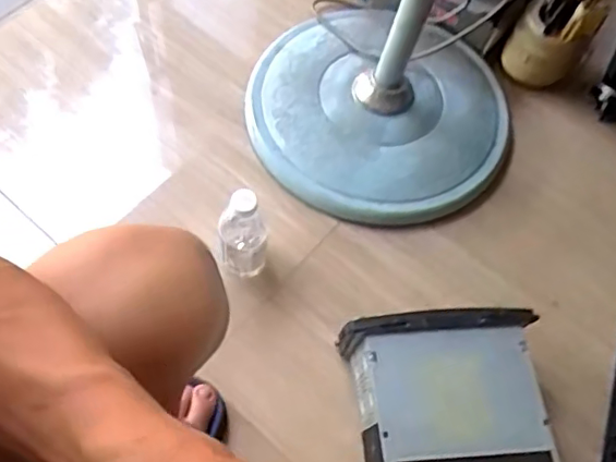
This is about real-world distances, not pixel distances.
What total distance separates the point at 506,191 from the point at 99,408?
0.80 m

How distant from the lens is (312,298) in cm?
82.1

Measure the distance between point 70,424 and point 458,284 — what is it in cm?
69.6

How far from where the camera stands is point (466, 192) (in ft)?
2.89

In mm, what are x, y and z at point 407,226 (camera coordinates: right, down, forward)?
(135, -7, 871)

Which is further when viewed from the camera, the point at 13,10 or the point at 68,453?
the point at 13,10

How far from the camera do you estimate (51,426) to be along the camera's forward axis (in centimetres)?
22.2

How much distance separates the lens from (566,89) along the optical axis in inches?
39.64

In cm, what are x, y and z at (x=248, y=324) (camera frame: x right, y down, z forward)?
(-7.9, 12.0, 78.3)

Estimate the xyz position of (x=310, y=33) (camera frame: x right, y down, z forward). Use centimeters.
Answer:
(0.0, -31.1, 96.8)

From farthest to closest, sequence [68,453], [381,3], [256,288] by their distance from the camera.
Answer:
[381,3]
[256,288]
[68,453]

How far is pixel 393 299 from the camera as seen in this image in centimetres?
83.8

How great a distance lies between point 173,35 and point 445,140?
0.51m

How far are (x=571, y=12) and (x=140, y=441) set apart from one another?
87.9 cm

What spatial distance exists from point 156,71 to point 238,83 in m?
0.16

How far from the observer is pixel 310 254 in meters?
0.84

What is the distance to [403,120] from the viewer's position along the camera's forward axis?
0.89 m

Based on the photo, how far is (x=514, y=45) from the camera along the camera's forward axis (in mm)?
959

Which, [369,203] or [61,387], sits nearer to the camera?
[61,387]

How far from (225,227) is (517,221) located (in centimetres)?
41.9

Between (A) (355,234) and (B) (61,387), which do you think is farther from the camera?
(A) (355,234)

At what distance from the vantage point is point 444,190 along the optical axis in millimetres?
879

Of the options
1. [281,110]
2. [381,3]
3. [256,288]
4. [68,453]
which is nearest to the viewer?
[68,453]
